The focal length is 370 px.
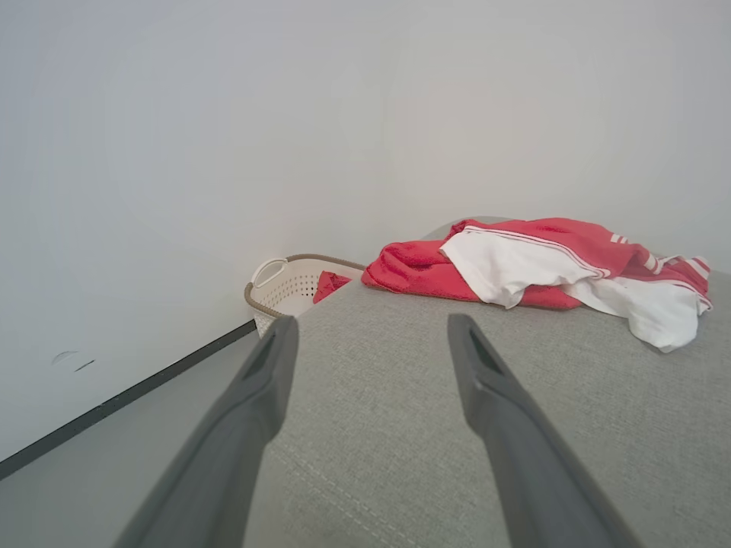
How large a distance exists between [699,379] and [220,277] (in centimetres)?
76.7

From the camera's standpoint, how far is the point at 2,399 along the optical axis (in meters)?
0.545

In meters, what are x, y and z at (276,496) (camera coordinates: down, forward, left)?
(0.147, 0.239, 0.058)

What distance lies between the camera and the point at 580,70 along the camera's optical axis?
2.080ft

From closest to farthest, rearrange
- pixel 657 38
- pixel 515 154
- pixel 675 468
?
pixel 675 468 < pixel 657 38 < pixel 515 154

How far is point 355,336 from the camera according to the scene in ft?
1.120

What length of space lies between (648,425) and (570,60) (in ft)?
2.097

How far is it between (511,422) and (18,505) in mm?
787

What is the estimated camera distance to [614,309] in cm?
34.2

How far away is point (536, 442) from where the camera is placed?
65 mm

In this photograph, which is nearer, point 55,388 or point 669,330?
point 669,330

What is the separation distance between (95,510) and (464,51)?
101.0 centimetres

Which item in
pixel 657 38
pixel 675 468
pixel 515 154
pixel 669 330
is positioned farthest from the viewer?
pixel 515 154

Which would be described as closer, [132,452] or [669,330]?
[669,330]

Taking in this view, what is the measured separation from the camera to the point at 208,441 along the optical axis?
0.218ft

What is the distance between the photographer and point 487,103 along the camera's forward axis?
74.5 centimetres

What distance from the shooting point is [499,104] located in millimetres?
733

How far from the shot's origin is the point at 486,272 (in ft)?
1.211

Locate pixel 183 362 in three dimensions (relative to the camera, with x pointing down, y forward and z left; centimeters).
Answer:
(18.7, 78.6, 38.2)

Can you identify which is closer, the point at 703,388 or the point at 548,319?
the point at 703,388

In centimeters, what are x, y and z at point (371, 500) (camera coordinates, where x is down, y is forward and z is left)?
(14.1, 22.5, -0.3)

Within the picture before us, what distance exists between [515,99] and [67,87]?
0.716 metres

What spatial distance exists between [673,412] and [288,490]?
0.897 ft
